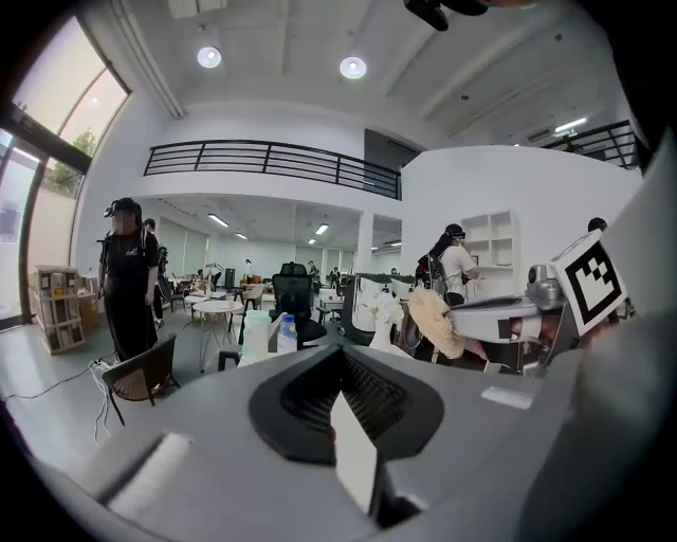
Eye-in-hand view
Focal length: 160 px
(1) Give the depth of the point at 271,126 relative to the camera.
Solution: 9 ft
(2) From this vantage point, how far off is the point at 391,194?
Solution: 12 ft
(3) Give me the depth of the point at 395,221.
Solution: 12 ft
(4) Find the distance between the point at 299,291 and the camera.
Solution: 6 ft
